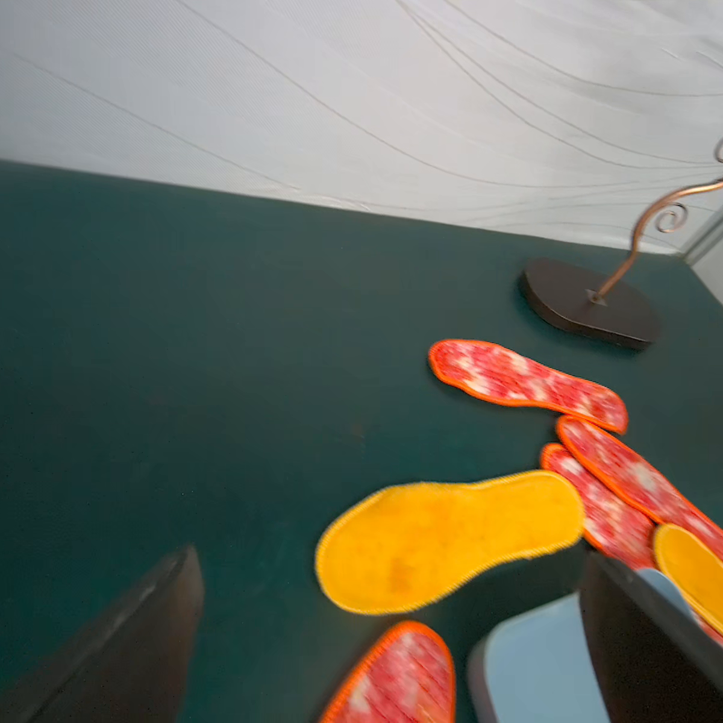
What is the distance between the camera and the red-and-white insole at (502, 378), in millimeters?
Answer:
436
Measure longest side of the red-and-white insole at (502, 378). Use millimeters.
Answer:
236
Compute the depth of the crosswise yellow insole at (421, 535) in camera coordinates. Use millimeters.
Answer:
311
